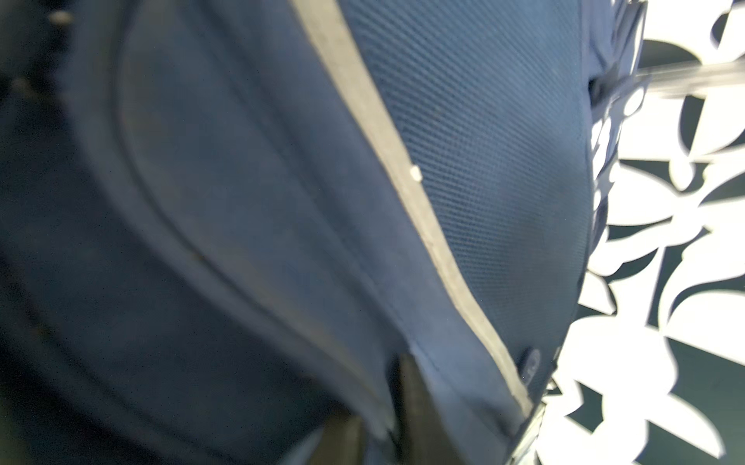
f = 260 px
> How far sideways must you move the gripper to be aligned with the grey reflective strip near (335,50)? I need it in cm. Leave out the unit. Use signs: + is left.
+0.9
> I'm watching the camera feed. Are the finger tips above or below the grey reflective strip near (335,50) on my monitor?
below
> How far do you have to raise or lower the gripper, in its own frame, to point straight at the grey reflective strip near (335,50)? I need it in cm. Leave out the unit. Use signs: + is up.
+9.4
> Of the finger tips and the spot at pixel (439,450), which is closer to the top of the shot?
the finger tips
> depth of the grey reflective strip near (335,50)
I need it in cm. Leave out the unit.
5.3
